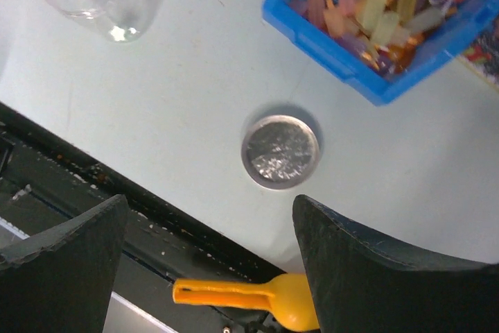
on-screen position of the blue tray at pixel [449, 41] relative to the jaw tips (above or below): above
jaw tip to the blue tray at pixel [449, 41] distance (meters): 0.216
